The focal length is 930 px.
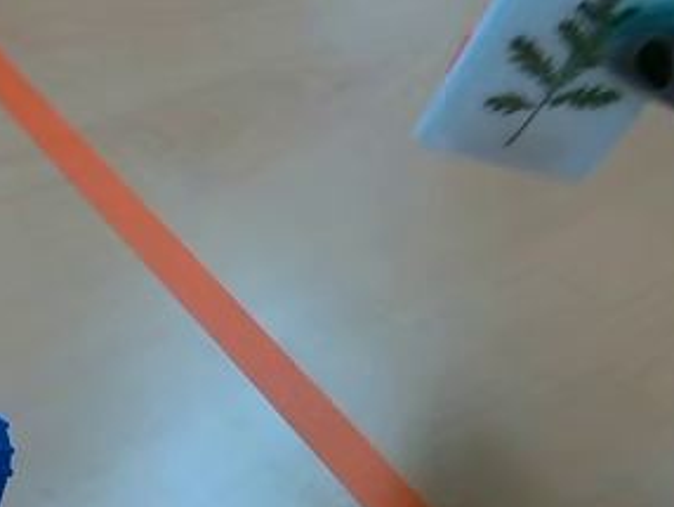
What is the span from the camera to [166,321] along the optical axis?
351mm

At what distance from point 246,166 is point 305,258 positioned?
0.192ft

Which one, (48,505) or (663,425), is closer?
(48,505)

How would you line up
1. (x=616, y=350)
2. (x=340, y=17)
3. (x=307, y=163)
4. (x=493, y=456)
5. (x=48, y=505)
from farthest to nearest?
(x=340, y=17)
(x=307, y=163)
(x=616, y=350)
(x=493, y=456)
(x=48, y=505)

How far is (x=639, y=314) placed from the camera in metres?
0.386

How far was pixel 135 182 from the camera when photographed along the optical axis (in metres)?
0.400

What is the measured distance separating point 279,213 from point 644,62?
0.182 m

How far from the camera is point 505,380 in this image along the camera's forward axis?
353 mm

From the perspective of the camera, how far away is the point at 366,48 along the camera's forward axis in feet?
1.593

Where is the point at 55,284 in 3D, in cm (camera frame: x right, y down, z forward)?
(-10.9, 1.2, 35.6)

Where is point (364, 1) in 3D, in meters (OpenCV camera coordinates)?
(0.014, -0.131, 0.513)

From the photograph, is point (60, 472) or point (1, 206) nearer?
point (60, 472)

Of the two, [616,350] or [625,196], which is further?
[625,196]

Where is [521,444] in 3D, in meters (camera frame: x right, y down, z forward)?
(0.067, 0.070, 0.334)

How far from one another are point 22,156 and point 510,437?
0.235 meters

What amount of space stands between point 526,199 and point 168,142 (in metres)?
0.161

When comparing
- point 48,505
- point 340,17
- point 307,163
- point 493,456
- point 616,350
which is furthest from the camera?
point 340,17

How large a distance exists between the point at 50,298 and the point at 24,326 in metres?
0.016

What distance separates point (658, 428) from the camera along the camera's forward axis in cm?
34.7

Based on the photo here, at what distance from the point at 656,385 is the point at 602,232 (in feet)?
0.271

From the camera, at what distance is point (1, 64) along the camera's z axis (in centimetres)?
44.2

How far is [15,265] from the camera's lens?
36.0 cm

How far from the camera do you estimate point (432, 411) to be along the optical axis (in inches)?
13.33
